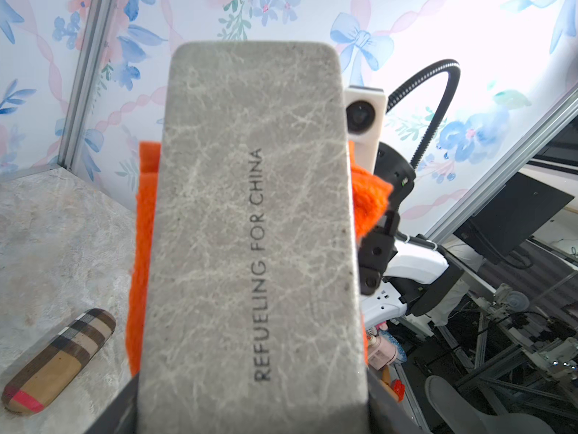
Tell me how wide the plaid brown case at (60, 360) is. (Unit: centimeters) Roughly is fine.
roughly 6 centimeters
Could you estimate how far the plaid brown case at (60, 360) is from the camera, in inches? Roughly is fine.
roughly 14 inches
